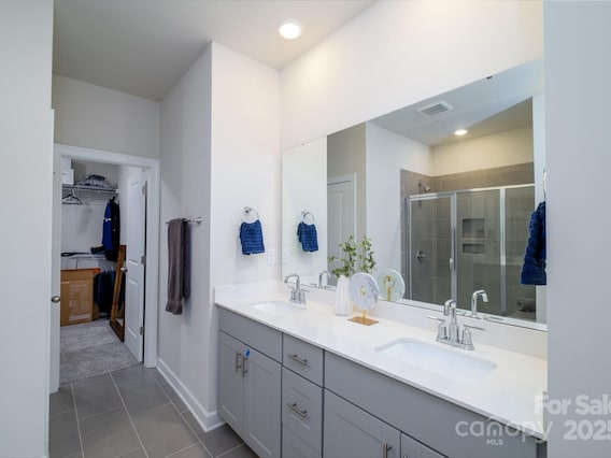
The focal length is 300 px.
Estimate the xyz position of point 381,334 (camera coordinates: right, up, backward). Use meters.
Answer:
(0.37, -0.52, -1.49)

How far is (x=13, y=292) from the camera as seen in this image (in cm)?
151

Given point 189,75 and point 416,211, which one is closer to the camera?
point 416,211

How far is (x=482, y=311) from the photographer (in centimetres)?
139

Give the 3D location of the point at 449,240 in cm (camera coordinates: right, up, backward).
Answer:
(73, -6, -154)

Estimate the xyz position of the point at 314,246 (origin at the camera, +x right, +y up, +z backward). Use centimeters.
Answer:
(7, -13, -227)

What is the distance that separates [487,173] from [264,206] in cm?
157

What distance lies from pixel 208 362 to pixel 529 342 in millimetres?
1921

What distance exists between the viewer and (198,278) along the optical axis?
229 cm

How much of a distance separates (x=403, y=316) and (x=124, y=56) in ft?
9.10

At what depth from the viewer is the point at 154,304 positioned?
3008 mm

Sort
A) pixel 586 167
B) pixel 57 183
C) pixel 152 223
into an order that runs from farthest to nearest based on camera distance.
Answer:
pixel 152 223, pixel 57 183, pixel 586 167

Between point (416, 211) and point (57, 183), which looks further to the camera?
point (57, 183)

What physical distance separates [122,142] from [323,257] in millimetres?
2282

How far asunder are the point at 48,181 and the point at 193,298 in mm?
1219

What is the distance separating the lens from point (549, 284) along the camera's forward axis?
0.73 metres

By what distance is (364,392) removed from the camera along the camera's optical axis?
1162 mm

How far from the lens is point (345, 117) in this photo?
2006 mm

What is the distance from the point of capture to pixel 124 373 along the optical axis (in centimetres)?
290

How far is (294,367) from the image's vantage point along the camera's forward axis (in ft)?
4.90

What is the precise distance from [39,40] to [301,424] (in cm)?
240

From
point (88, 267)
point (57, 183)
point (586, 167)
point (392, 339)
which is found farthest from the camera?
point (88, 267)

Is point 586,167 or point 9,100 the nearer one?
point 586,167
